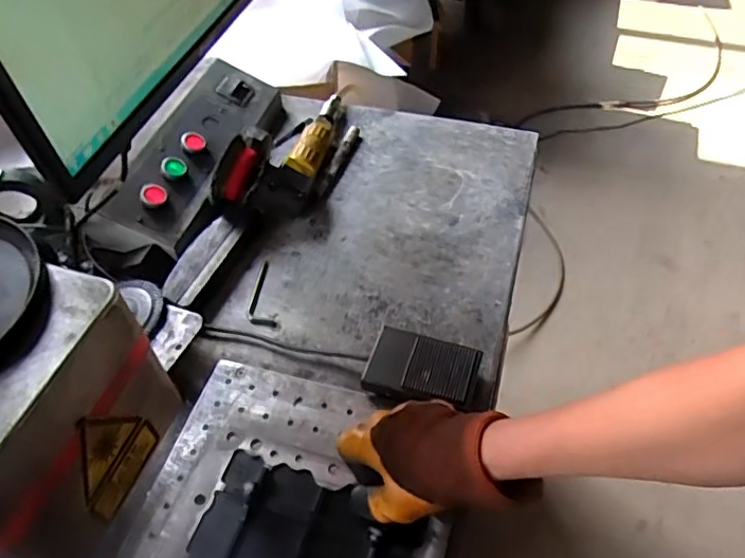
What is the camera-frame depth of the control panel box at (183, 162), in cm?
75.4
